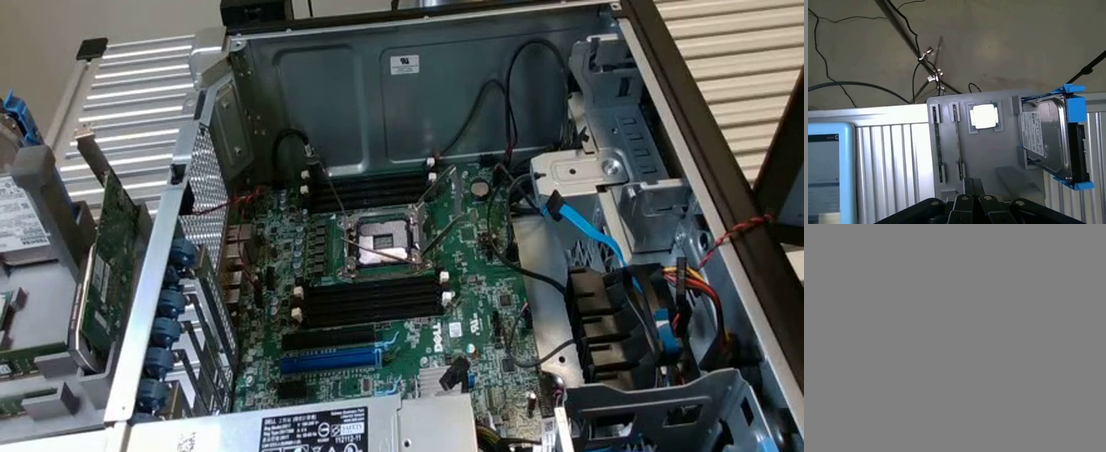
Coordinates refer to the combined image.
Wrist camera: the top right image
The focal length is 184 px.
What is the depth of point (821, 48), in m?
1.23
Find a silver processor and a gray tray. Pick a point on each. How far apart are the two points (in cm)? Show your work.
Silver processor: at (984, 116), depth ~ 33.2 cm
Gray tray: at (994, 154), depth ~ 34.5 cm
Gap across the image ~ 7.4 cm
Depth gap = 34.5 - 33.2 = 1.3 cm
Distance = sqrt(gap across the image**2 + depth gap**2) = sqrt(7.4**2 + 1.3**2) = 7.5 cm
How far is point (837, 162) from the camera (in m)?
0.32
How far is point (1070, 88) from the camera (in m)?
0.19
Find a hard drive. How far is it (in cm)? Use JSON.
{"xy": [1043, 139], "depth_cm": 24.4}
